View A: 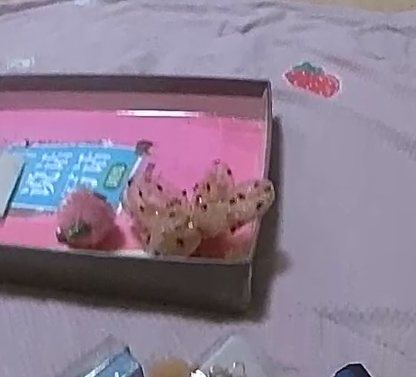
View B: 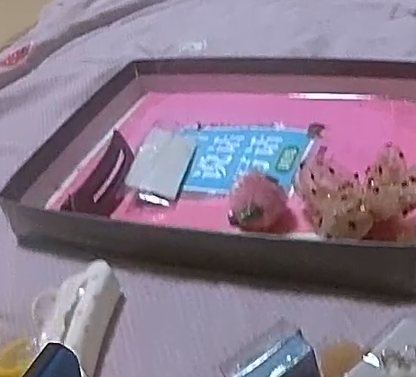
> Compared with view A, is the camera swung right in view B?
no
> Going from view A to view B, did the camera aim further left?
yes
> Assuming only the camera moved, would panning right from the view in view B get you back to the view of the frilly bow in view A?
yes
